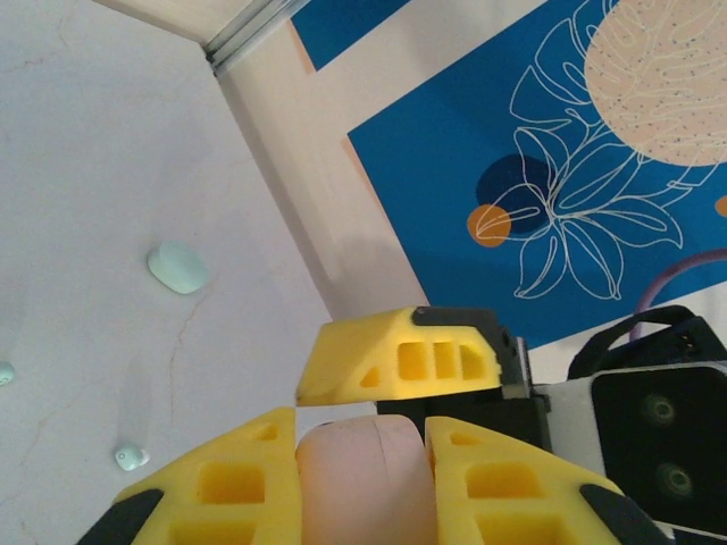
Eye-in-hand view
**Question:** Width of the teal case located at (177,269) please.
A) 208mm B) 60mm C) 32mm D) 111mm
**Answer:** B) 60mm

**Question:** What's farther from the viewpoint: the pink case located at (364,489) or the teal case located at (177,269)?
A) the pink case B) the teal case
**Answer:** B) the teal case

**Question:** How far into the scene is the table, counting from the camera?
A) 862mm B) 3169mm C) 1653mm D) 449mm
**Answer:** D) 449mm

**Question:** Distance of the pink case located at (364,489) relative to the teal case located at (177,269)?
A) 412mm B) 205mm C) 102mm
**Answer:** A) 412mm

